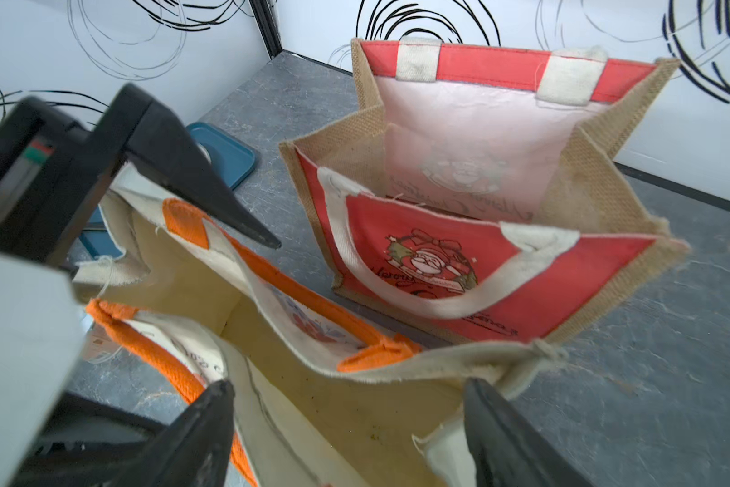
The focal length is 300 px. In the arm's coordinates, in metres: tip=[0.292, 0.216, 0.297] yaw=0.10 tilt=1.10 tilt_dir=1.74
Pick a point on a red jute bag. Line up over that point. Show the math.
Red jute bag: at (489, 280)
Going straight down, the gripper lands at: (386, 439)
Gap right in the image ≈ 0.085 m
Gap up in the image ≈ 0.084 m
Image right, in the arm's axes = (cos(yaw), sin(yaw)) = (cos(0.10), sin(0.10)) = (0.995, 0.100)
Image up, in the arm's axes = (-sin(yaw), cos(yaw)) = (-0.100, 0.995)
Move = gap right × image right + gap up × image up = 0.085 × (0.995, 0.100) + 0.084 × (-0.100, 0.995) = (0.076, 0.092) m
Target = tip + move = (0.292, 0.216) + (0.076, 0.092) = (0.368, 0.308) m
Length of the move = √(0.076² + 0.092²) = 0.119 m
Lined up already (within 0.02 m)? 0.119 ≥ 0.02, so no
